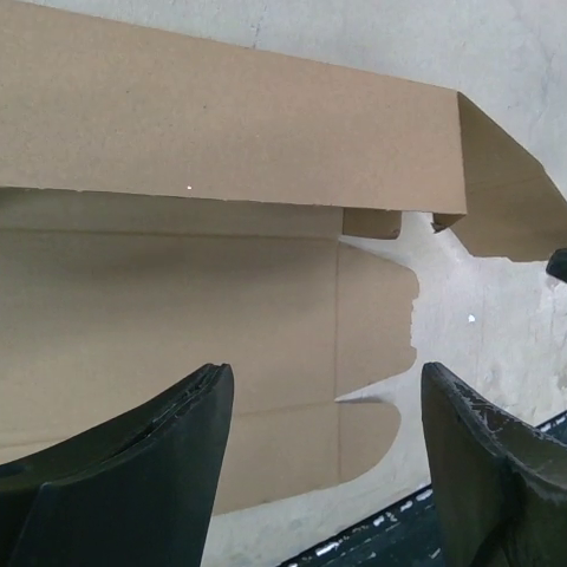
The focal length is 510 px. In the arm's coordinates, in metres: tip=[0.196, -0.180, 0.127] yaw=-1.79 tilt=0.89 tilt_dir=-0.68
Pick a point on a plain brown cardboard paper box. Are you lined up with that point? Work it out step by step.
Plain brown cardboard paper box: at (91, 284)
Where the gripper would land, going straight down: (219, 326)
Error right in the picture ≈ -0.056 m
Error up in the picture ≈ 0.022 m
Picture right, in the arm's axes = (cos(yaw), sin(yaw)) = (cos(-1.79), sin(-1.79)) = (-0.217, -0.976)
Picture up, in the arm's axes = (-sin(yaw), cos(yaw)) = (0.976, -0.217)
Move = error right · picture right + error up · picture up = -0.056 · (-0.217, -0.976) + 0.022 · (0.976, -0.217) = (0.034, 0.050) m
Goal = tip + move = (0.196, -0.180) + (0.034, 0.050) = (0.230, -0.130) m
Distance to move = √(0.034² + 0.050²) = 0.060 m
Lined up (within 0.02 m)? 0.060 ≥ 0.02, so no
